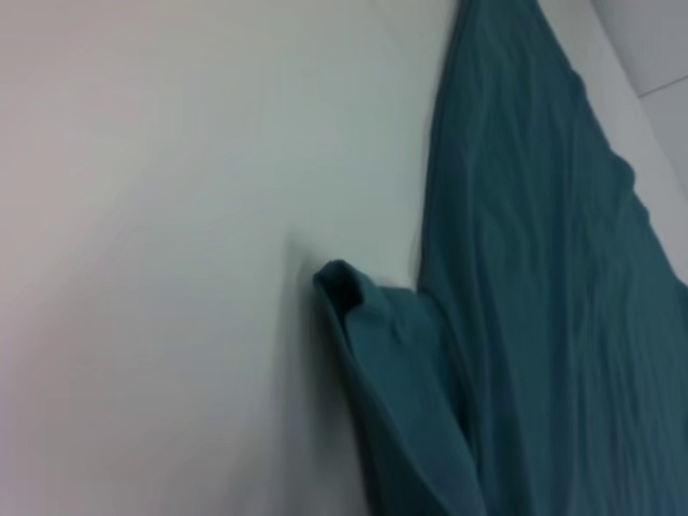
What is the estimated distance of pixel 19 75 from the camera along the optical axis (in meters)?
0.16

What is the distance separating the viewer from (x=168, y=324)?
17.2 centimetres

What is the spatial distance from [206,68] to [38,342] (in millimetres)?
110

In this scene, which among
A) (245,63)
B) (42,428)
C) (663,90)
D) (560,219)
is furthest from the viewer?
(663,90)

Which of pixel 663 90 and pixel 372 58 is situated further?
pixel 663 90

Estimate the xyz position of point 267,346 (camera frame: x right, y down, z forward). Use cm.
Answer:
(-2.1, 2.6, 20.0)

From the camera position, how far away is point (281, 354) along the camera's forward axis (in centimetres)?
20.4

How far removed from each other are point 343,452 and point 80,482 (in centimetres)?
9.3

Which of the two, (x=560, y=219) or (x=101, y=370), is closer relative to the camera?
(x=101, y=370)

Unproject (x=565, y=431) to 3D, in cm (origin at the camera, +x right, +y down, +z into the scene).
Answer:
(12.4, 9.2, 35.8)

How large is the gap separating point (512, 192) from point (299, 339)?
0.24 meters

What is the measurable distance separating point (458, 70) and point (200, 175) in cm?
23.5

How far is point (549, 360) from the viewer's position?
0.37 m

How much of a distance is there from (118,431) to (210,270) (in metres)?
0.05

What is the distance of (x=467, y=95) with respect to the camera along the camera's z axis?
0.38 m

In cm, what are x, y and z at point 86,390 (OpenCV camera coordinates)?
(-5.6, 2.9, 14.9)

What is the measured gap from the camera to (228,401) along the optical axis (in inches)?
7.13

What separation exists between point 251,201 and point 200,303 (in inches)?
1.75

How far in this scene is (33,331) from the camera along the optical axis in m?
0.14

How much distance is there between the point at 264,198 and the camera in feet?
0.72

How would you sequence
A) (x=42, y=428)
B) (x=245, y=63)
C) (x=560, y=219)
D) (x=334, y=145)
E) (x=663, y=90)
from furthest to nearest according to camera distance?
(x=663, y=90), (x=560, y=219), (x=334, y=145), (x=245, y=63), (x=42, y=428)

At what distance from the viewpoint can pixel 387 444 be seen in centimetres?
21.8
